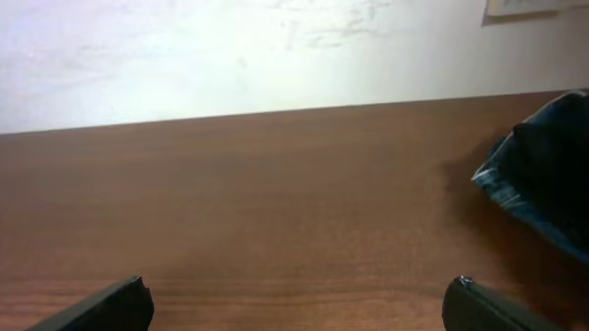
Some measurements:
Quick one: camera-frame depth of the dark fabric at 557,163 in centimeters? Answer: Approximately 32.9cm
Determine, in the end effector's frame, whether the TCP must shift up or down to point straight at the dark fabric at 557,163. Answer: Down
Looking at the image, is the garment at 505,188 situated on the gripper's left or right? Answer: Right
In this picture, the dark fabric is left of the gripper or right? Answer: Right
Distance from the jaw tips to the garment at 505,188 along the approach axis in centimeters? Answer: Approximately 21.6cm
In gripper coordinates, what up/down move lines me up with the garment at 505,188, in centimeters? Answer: Down: 7.3cm
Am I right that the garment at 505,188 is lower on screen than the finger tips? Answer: No
